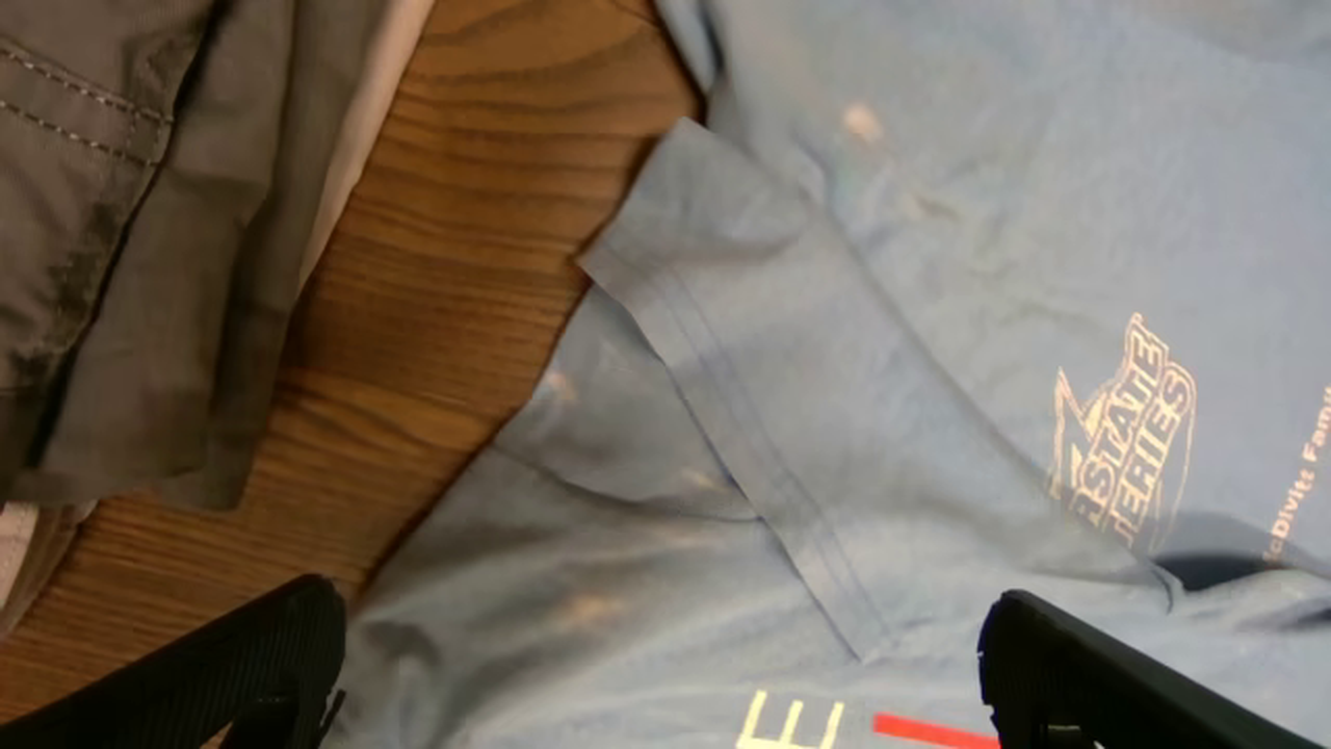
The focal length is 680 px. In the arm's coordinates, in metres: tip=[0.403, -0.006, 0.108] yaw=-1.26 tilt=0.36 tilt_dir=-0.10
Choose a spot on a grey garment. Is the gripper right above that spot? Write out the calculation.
Grey garment: pixel (150, 404)
Where the gripper would land: (609, 438)
Gap right in the image ≈ -0.094 m
Gap up in the image ≈ 0.022 m
Image right, in the arm's axes = (cos(yaw), sin(yaw)) = (cos(-1.26), sin(-1.26)) = (0.306, -0.952)
Image up, in the arm's axes = (-sin(yaw), cos(yaw)) = (0.952, 0.306)
Move = gap right × image right + gap up × image up = -0.094 × (0.306, -0.952) + 0.022 × (0.952, 0.306) = (-0.008, 0.096) m
Goal = tip + move = (0.403, -0.006) + (-0.008, 0.096) = (0.395, 0.090) m
Distance to move = √((-0.008)² + 0.096²) = 0.096 m
Lined up (within 0.02 m)? 0.096 ≥ 0.02, so no
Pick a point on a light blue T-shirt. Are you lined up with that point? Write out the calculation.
Light blue T-shirt: pixel (936, 383)
Where the gripper would land: (609, 438)
Gap right in the image ≈ 0.104 m
Gap up in the image ≈ 0.017 m
Image right, in the arm's axes = (cos(yaw), sin(yaw)) = (cos(-1.26), sin(-1.26)) = (0.306, -0.952)
Image up, in the arm's axes = (-sin(yaw), cos(yaw)) = (0.952, 0.306)
Move = gap right × image right + gap up × image up = 0.104 × (0.306, -0.952) + 0.017 × (0.952, 0.306) = (0.048, -0.094) m
Goal = tip + move = (0.403, -0.006) + (0.048, -0.094) = (0.451, -0.100) m
Distance to move = √(0.048² + (-0.094)²) = 0.106 m
Lined up (within 0.02 m)? 0.106 ≥ 0.02, so no
